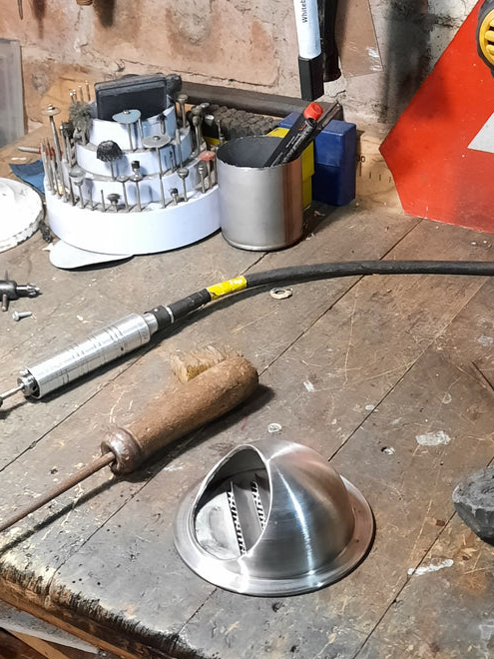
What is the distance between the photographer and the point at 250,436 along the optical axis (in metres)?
1.00

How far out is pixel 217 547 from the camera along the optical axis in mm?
870

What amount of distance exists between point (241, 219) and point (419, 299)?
0.25 m

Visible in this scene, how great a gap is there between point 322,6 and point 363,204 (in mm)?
281

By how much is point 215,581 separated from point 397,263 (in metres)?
0.56

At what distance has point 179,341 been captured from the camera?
116 cm

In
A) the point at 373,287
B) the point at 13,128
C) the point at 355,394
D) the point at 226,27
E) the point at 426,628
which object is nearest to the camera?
the point at 426,628

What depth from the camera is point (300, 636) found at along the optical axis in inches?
31.1

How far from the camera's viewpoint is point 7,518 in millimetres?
907

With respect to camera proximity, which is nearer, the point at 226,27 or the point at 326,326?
the point at 326,326

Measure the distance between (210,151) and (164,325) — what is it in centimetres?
33

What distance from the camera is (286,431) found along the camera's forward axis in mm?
1008

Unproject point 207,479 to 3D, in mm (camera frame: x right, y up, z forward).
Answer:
(-36, -136, 891)

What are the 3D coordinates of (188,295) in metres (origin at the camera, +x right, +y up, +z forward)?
(-0.07, 0.04, 1.21)

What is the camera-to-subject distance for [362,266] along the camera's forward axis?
1264 mm

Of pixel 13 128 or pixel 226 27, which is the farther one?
pixel 13 128

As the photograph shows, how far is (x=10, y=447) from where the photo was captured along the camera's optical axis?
1.00m

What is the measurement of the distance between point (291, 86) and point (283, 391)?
0.60 meters

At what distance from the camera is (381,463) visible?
0.96 meters

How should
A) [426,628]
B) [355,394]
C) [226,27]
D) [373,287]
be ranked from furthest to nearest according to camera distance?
[226,27], [373,287], [355,394], [426,628]

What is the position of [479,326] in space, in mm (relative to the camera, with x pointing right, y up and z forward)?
(270, 3, 1167)

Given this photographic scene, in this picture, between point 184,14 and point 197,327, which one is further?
point 184,14

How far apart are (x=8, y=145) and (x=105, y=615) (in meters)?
1.11
